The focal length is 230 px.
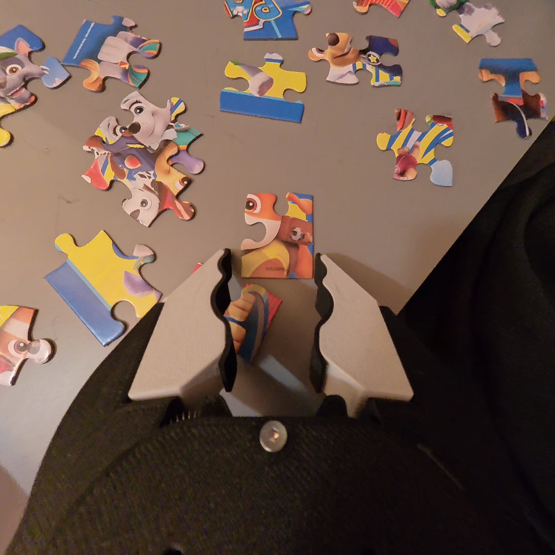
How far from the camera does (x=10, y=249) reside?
5.73 inches

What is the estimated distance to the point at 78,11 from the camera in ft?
0.583

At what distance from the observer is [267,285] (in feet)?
0.496

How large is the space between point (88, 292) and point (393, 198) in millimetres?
211

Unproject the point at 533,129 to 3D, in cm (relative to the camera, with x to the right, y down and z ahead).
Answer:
(19.9, -11.5, 18.1)

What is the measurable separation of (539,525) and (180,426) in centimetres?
22.4

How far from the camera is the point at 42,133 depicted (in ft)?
0.526

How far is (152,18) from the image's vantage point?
180mm

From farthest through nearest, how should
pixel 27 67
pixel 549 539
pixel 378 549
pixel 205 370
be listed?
pixel 27 67 → pixel 549 539 → pixel 205 370 → pixel 378 549

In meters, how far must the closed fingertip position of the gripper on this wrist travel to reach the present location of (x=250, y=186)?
0.053

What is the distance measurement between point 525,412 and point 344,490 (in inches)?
6.56

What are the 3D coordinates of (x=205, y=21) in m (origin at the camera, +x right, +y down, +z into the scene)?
(-0.056, -0.201, 0.183)

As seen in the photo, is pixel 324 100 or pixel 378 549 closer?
pixel 378 549

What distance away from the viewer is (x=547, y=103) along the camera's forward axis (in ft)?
0.608

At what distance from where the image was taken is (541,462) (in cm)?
12.9

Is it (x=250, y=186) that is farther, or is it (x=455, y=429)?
(x=250, y=186)

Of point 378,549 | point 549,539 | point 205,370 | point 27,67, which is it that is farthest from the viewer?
point 27,67

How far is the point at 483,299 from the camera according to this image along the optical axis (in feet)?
0.527

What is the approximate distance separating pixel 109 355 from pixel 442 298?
0.194m

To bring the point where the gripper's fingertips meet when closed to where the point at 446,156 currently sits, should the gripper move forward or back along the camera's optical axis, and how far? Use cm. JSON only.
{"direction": "forward", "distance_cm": 2.1}

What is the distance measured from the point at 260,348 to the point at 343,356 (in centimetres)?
8.1

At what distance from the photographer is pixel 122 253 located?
148 millimetres

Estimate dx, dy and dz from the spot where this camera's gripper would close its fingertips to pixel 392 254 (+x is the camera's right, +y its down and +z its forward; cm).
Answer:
(7.8, -0.1, 0.6)

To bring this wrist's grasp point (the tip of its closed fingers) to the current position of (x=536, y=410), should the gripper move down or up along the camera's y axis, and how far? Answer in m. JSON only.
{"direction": "down", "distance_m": 0.090}

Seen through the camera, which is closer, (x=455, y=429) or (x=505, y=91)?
(x=455, y=429)

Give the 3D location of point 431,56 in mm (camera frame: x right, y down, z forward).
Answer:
(125, -179, 189)

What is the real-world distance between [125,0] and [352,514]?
0.321 m
